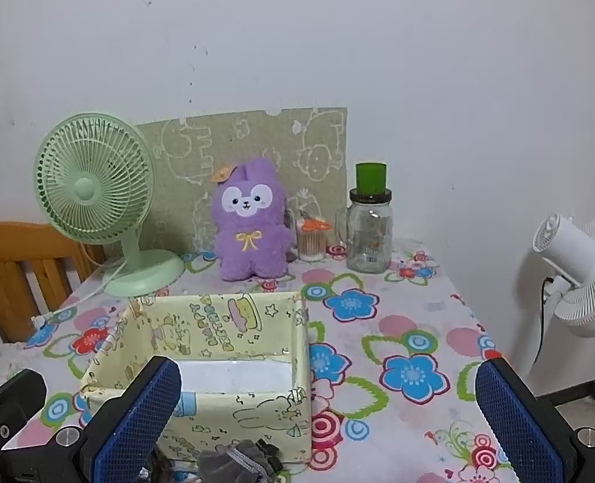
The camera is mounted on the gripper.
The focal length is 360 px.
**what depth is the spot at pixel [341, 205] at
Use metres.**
0.717 m, roughly.

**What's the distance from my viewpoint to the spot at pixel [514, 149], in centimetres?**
That's 65.9 cm.

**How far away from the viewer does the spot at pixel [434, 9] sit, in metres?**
I'd say 0.560 m.

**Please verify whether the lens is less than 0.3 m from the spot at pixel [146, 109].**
No

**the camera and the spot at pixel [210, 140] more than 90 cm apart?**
No

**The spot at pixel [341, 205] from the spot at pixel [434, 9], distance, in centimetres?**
My estimate is 45.6 cm.

